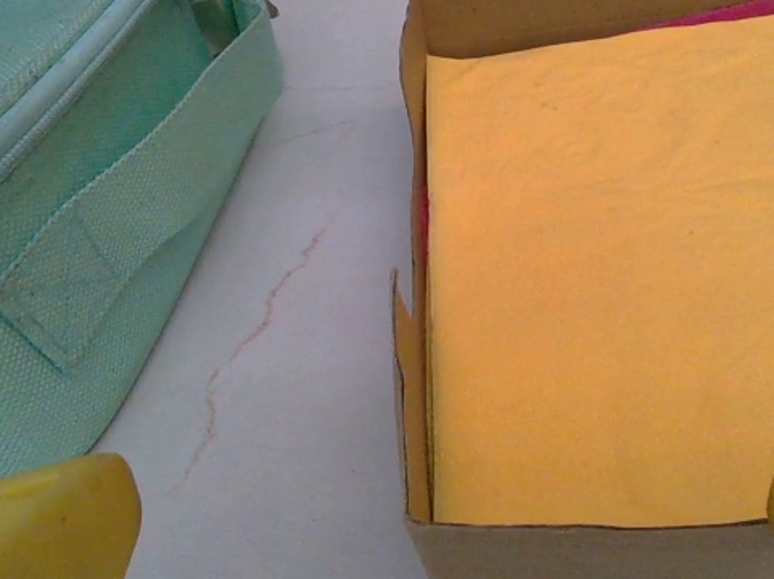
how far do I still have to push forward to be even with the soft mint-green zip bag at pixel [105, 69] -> 11.2 cm.
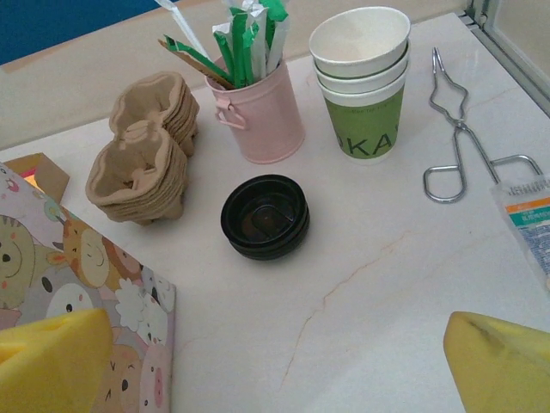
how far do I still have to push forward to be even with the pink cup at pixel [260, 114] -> 31.3 cm.
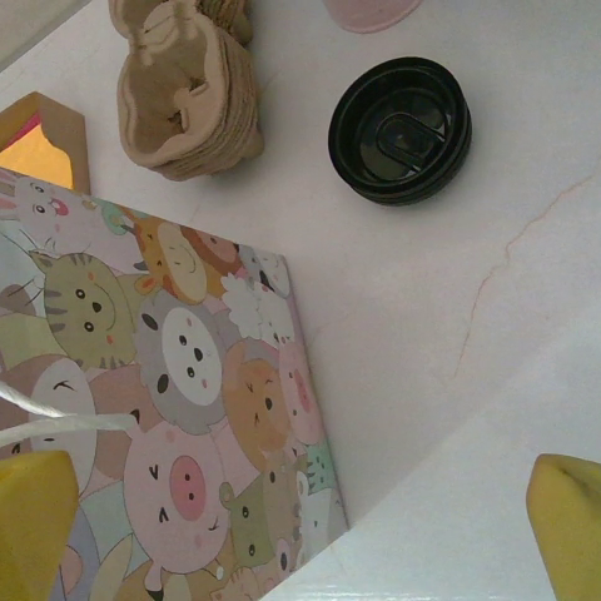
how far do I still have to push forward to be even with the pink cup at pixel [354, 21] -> 35.8 cm.
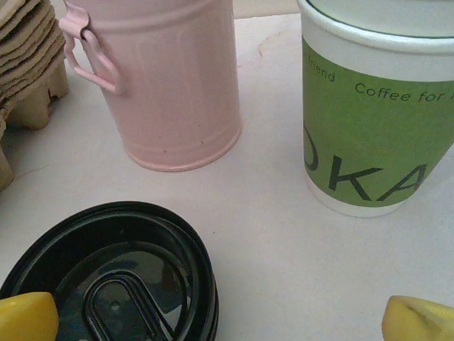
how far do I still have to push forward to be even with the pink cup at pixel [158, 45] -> 10.4 cm.
